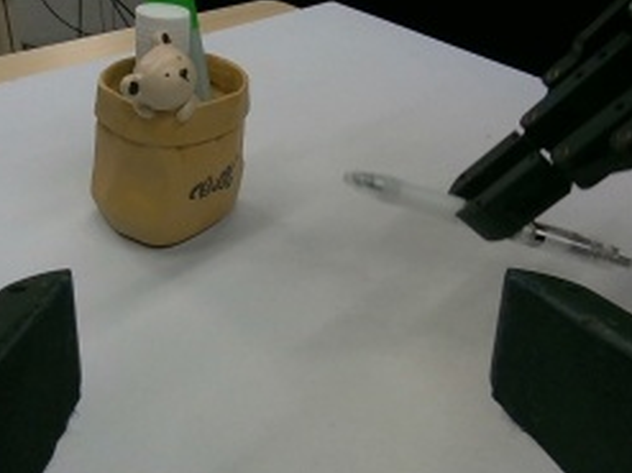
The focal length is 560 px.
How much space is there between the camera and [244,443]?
210 millimetres

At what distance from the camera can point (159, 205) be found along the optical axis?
10.62 inches

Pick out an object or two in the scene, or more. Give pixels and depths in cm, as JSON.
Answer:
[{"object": "cup", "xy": [170, 167], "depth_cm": 26.0}, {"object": "pen", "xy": [397, 193], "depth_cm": 26.6}]

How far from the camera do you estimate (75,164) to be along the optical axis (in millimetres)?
336

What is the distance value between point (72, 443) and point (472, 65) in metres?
0.513

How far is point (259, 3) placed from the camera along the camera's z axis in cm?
69.1

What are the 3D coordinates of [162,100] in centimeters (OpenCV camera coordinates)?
(-6.6, -5.8, 23.3)

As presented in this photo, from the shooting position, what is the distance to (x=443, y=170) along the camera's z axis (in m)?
0.405

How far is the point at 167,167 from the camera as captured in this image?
0.260 m

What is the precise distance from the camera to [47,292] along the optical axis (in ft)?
0.268

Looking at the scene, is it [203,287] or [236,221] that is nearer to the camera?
[203,287]

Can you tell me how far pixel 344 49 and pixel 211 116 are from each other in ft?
1.093

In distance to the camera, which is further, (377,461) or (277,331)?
(277,331)

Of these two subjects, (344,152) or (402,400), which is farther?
(344,152)

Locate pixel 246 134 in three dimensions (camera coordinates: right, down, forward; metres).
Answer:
(-0.051, -0.074, 0.401)

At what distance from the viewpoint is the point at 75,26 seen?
6.219 ft

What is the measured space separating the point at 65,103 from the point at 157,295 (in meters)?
0.214

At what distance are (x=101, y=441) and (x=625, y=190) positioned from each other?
15.24 inches
